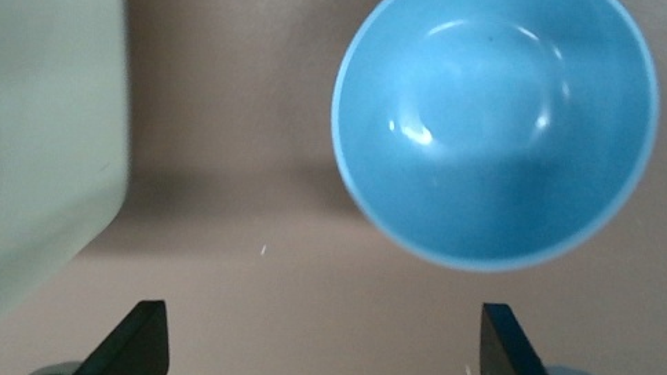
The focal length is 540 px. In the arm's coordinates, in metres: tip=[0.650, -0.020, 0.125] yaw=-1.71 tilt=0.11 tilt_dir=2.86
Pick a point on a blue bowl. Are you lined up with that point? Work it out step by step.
Blue bowl: at (495, 106)
Spot straight below the gripper: (341, 204)
Gap right in the picture ≈ 0.076 m
Gap up in the picture ≈ 0.053 m
Picture right, in the arm's axes = (cos(yaw), sin(yaw)) = (cos(-1.71), sin(-1.71)) = (-0.139, -0.990)
Picture up, in the arm's axes = (-sin(yaw), cos(yaw)) = (0.990, -0.139)
Move = gap right * picture right + gap up * picture up = 0.076 * (-0.139, -0.990) + 0.053 * (0.990, -0.139) = (0.042, -0.083) m
New position = tip + move = (0.650, -0.020) + (0.042, -0.083) = (0.692, -0.103) m
Length of the move = sqrt(0.042^2 + (-0.083)^2) = 0.093 m
Lined up (within 0.02 m)? 0.093 >= 0.02, so no
